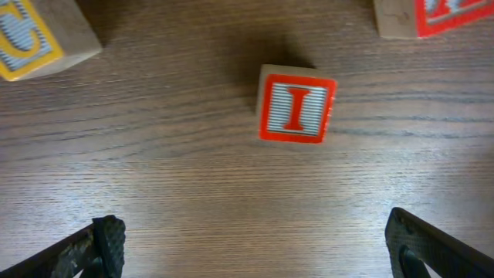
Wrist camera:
If we only count the gripper's forward direction, how far is the red-faced cube at (297, 89) from the fingertips? Use a full sentence. The red-faced cube at (297, 89) lies ahead of the gripper tips, along the gripper axis, by 3.2 cm.
In the wrist camera image, what side-to-side and up-down translation aligns the tool tip with the red-faced cube at (297, 89)? Use a full sentence. The lateral and vertical move bringing the gripper in line with the red-faced cube at (297, 89) is 2.2 cm to the right and 4.5 cm up.
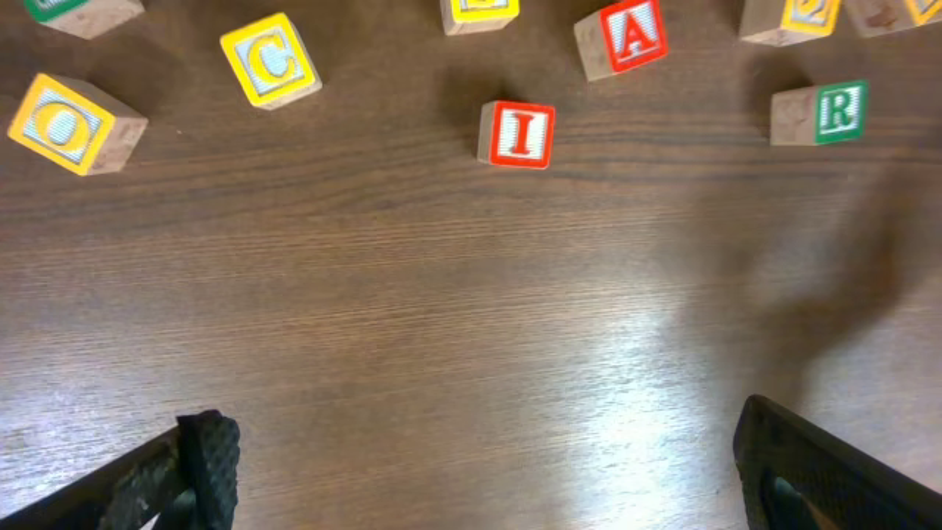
If we only count the gripper's forward direction, how far is the plain-topped wooden cube at (783, 22) from the fingertips? Use a full sentence. The plain-topped wooden cube at (783, 22) lies ahead of the gripper tips, along the gripper axis, by 19.8 cm.
In the wrist camera image, what side-to-side and up-down translation aligns the tool tip with the plain-topped wooden cube at (783, 22)? Use a full sentence. The lateral and vertical move bringing the gripper in line with the plain-topped wooden cube at (783, 22) is 15.8 cm to the right and 7.7 cm up.
